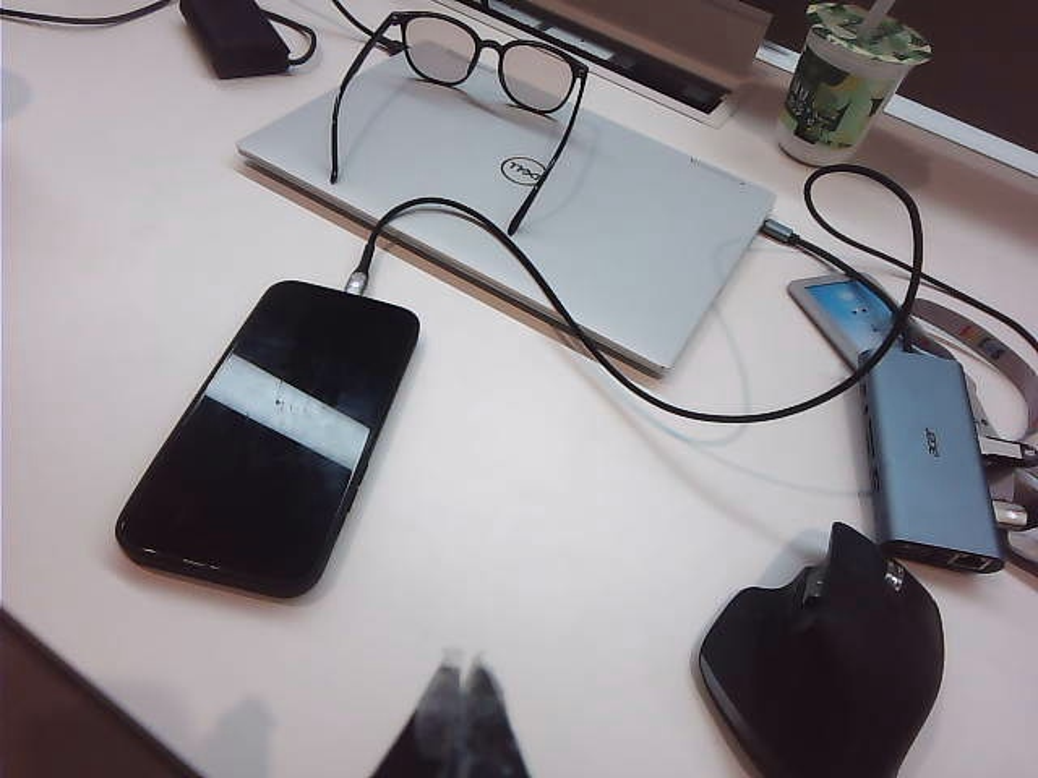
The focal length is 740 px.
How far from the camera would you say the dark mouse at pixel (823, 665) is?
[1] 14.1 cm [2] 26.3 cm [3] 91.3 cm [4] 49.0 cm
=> 2
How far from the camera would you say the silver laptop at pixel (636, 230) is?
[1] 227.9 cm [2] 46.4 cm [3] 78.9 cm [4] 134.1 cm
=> 2
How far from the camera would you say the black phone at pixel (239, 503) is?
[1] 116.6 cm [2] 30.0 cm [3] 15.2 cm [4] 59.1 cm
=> 2
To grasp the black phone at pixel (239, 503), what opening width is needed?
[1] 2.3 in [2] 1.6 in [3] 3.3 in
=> 3
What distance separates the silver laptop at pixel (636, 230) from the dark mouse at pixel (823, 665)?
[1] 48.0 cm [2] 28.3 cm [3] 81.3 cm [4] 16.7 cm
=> 2
